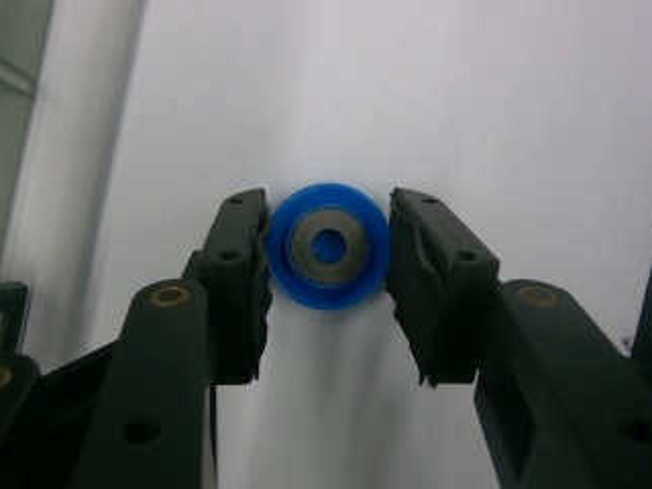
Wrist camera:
[request] Find the distance between pixel 133,115 and the camera. Give it in millimeters. A rough figure will do. Answer in JSON.
[reply] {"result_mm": 107}
[request] What's the distance to pixel 510,45 from the camera position in millimeters? A rough figure will do. Answer in JSON.
[reply] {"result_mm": 112}
[request] Depth reading at pixel 361,129 in millimeters? A rough figure will do. Answer in JSON.
[reply] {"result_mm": 110}
